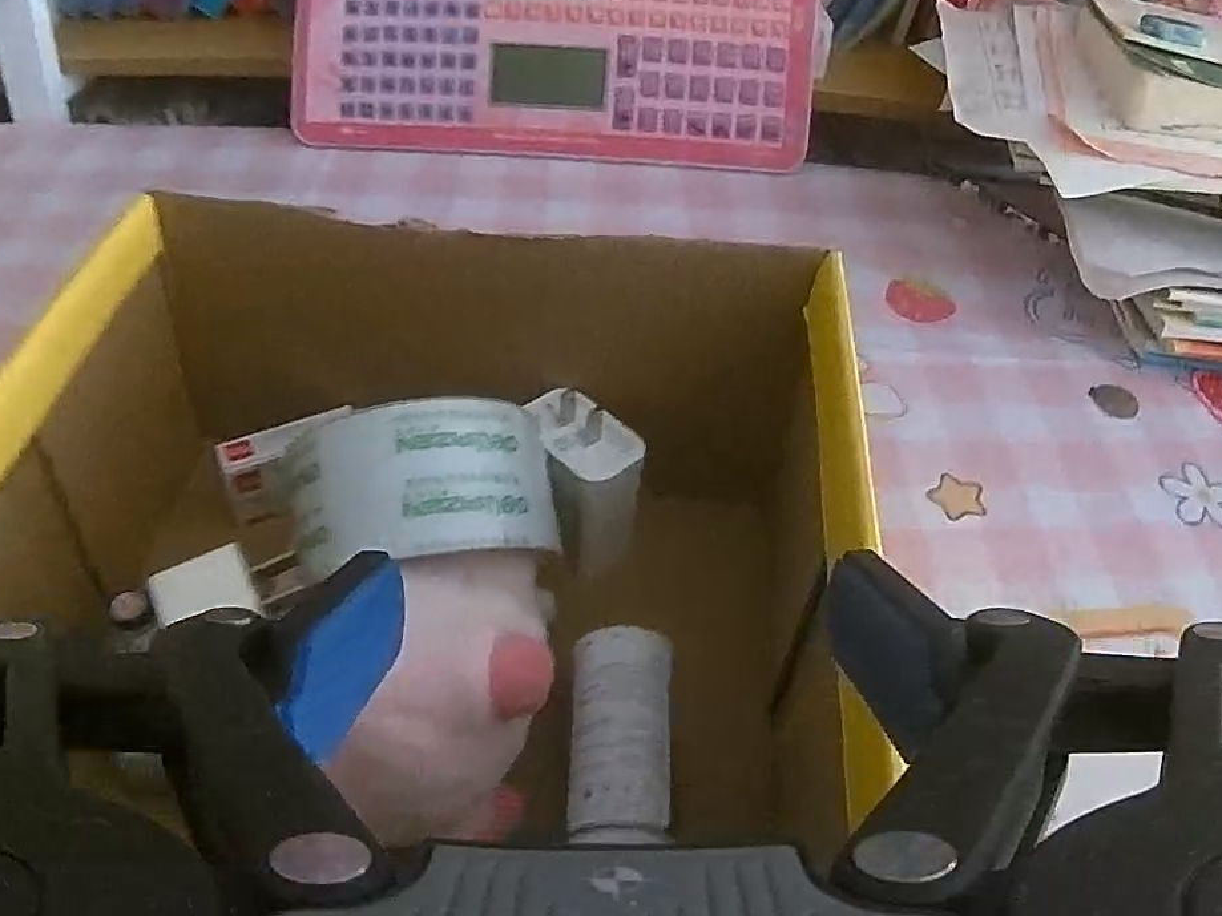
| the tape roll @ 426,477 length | 3 inches |
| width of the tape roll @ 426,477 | 2 inches |
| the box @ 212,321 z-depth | 14 inches |
